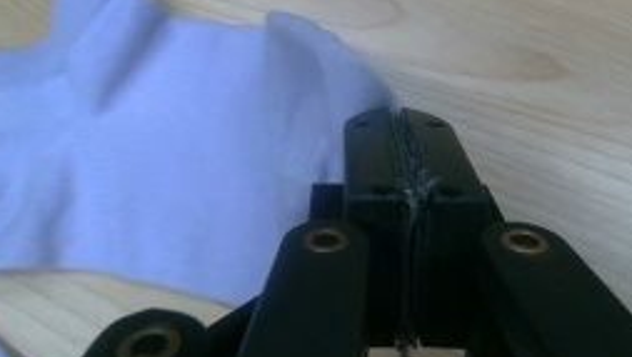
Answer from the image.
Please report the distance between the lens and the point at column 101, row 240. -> 16.1 cm
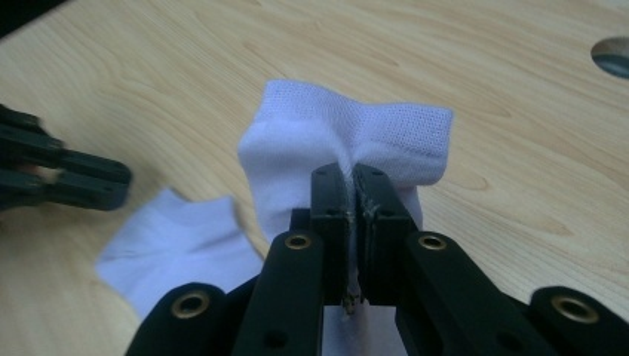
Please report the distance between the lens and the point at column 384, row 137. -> 10.0 cm
